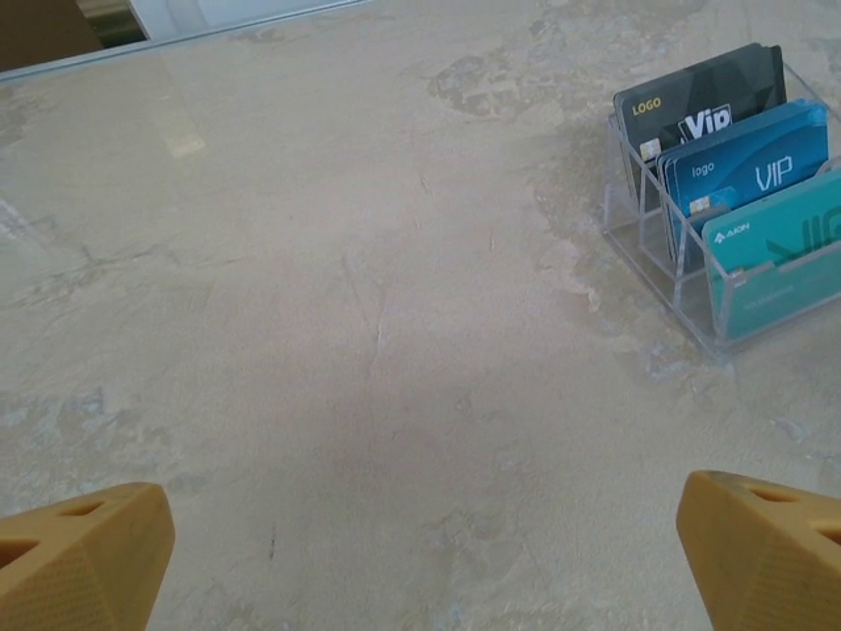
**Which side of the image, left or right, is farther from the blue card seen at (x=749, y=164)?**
left

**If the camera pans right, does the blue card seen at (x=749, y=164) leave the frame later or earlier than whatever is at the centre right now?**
later

